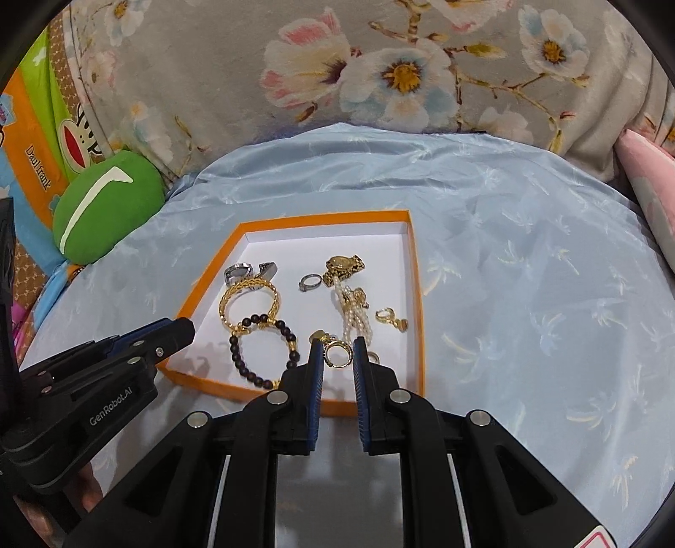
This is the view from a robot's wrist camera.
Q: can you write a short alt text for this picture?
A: a black gripper holds a ring over a shallow box of jewelry on a light blue bedspread.
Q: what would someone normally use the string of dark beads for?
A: it's normally worn around the wrist as a bracelet.
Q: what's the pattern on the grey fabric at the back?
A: large flowers on branches
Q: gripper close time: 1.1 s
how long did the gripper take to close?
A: 1.1 s
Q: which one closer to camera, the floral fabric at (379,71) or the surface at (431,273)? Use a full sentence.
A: Out of the floral fabric at (379,71) and the surface at (431,273), closest to the camera is the surface at (431,273).
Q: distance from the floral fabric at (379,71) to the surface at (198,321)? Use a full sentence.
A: The real-world distance between the floral fabric at (379,71) and the surface at (198,321) is approximately 47.0 cm.
